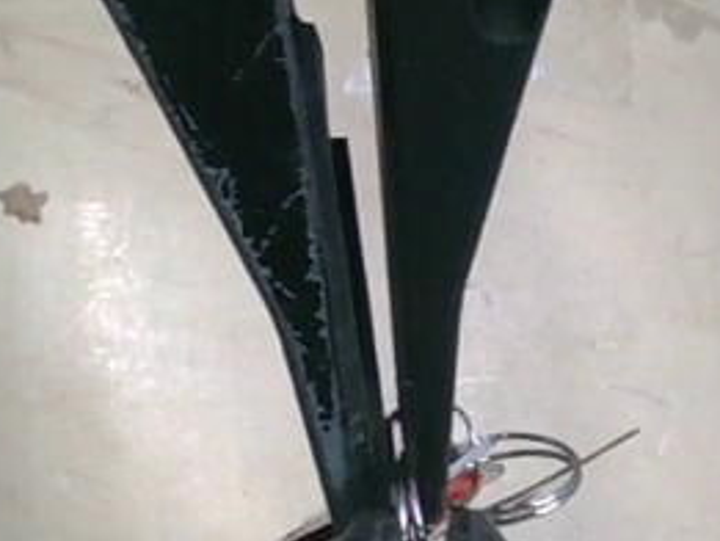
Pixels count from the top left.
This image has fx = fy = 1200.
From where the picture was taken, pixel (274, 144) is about 12.4cm away.
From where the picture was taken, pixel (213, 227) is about 42.8cm away.
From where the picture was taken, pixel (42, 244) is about 41.0cm away.
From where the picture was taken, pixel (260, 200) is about 12.8cm away.
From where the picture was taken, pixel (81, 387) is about 39.5cm away.
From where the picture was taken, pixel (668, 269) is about 46.8cm away.
